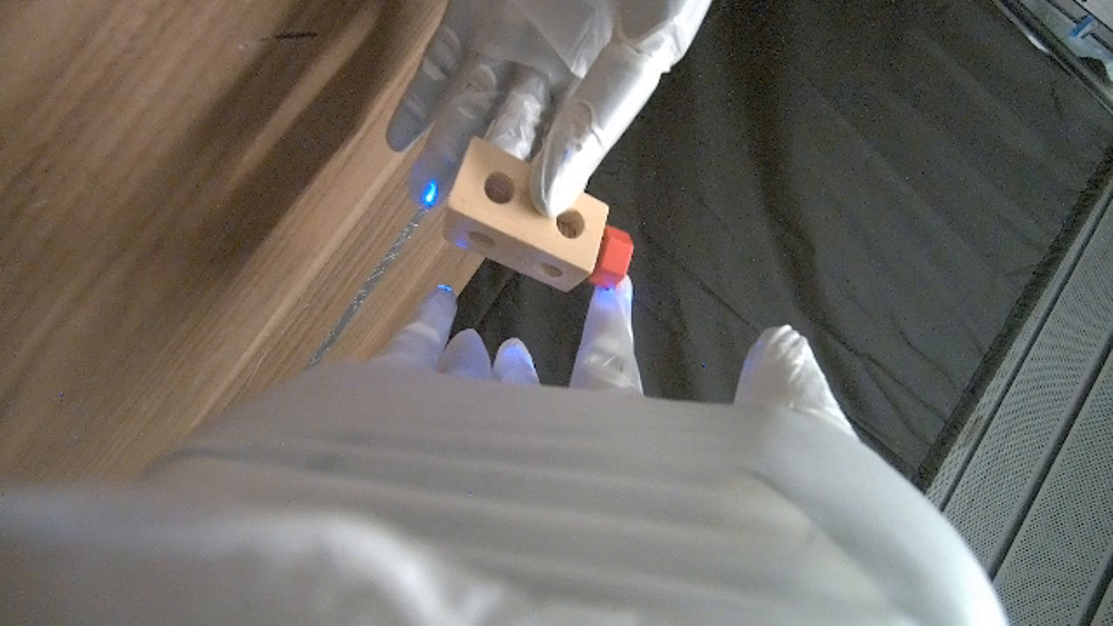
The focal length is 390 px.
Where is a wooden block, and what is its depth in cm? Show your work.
Location: (496, 226)
Endpoints: (454, 186), (598, 247)
Apparent span = √((598 − 454)² + (247 − 186)²) = 156 px
Real span ≈ 6.1 cm
Depth = focal length × real span / apparent span = 390 × 6.1 / 156 = 15.2 cm
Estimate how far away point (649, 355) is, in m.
0.660
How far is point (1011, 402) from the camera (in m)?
1.207
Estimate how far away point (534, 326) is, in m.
0.646
